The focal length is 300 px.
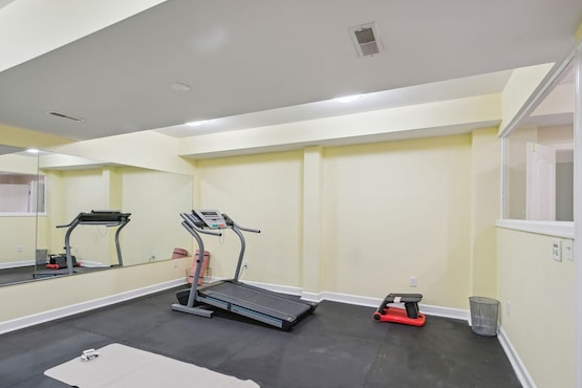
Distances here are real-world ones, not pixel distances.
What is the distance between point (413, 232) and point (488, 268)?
94 centimetres

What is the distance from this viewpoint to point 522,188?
291cm

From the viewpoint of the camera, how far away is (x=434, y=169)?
12.8 feet

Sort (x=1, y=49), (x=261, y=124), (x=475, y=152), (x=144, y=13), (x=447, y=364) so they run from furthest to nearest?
(x=261, y=124) > (x=475, y=152) > (x=447, y=364) > (x=1, y=49) > (x=144, y=13)

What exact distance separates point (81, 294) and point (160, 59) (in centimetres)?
368

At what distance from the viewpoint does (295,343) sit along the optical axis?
3077 mm

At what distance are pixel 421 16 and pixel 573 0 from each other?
26.1 inches

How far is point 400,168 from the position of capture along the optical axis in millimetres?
4119

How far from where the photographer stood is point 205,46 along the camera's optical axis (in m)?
1.80

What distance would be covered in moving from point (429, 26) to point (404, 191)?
9.16 feet

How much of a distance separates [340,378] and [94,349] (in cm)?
234

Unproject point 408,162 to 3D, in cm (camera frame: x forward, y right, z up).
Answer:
(408, 164, 45)

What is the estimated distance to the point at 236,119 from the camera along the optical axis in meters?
4.28

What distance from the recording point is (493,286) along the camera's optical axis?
3402 mm

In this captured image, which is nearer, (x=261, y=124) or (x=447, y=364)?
(x=447, y=364)

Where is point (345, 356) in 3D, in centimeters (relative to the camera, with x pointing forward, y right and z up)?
(281, 52, -154)

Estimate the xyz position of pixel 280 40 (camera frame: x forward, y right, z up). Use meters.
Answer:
(1.72, -0.06, 0.89)

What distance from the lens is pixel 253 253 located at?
17.1ft

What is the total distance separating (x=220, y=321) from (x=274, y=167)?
2518mm

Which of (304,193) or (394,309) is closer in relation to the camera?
(394,309)

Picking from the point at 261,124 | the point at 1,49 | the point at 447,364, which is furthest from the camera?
the point at 261,124

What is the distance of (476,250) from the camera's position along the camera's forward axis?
138 inches

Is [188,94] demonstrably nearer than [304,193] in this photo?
Yes
